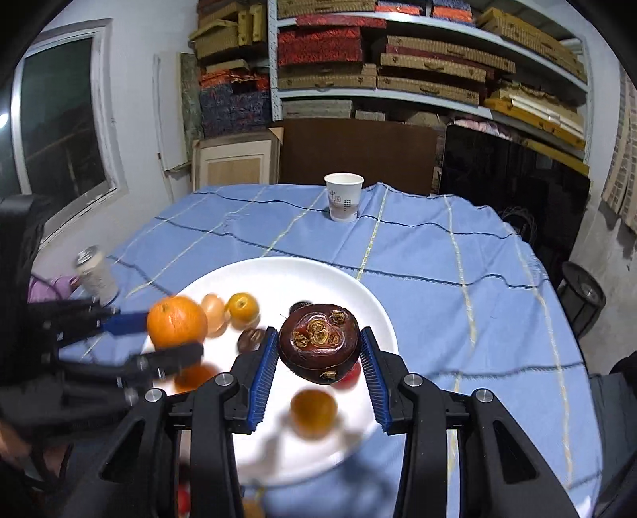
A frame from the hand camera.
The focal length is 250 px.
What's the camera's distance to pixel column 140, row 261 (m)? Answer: 0.374 m
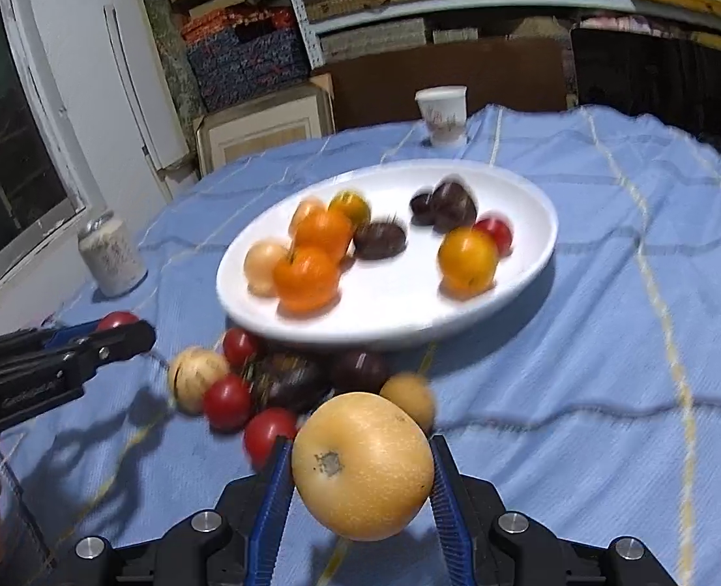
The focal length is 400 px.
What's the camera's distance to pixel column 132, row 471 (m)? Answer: 0.197 m
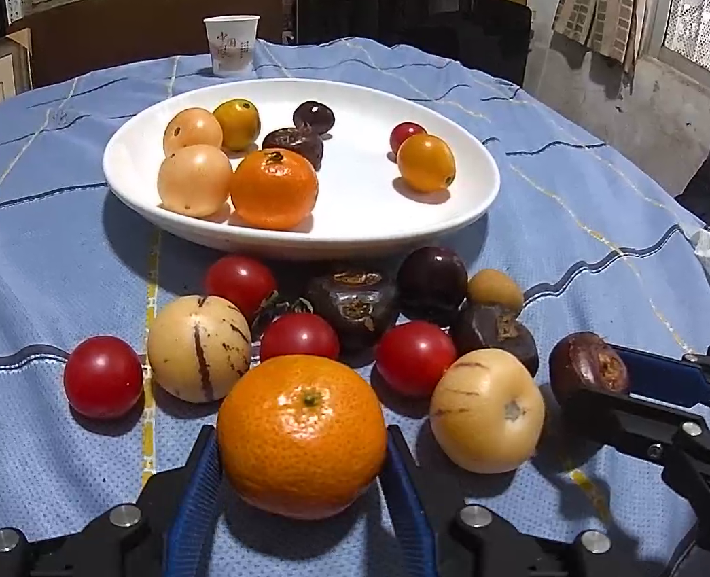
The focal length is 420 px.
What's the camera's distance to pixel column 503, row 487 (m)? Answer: 0.134 m
